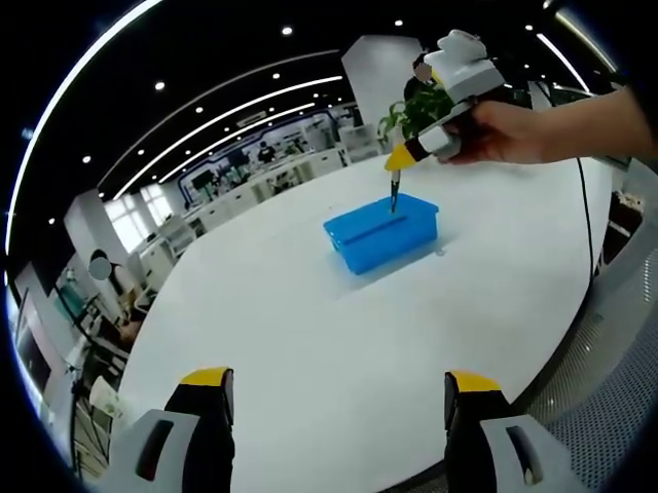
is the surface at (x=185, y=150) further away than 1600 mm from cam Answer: yes
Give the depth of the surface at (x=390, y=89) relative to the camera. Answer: 2292 mm
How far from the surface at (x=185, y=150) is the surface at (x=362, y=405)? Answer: 6354 mm
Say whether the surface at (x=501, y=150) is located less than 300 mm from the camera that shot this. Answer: yes
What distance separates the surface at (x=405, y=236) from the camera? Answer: 312 mm
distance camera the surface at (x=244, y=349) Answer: 263 mm
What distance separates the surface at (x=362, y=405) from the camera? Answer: 167 mm
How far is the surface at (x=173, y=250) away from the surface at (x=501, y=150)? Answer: 3285 mm
